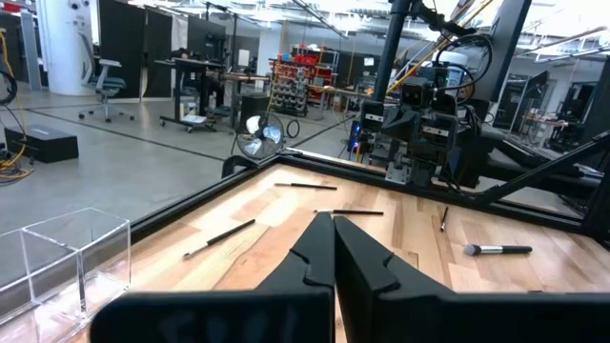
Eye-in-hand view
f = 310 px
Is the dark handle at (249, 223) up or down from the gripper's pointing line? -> Down.
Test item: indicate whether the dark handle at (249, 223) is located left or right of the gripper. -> Left.
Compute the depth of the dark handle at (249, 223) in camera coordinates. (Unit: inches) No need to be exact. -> 16in.
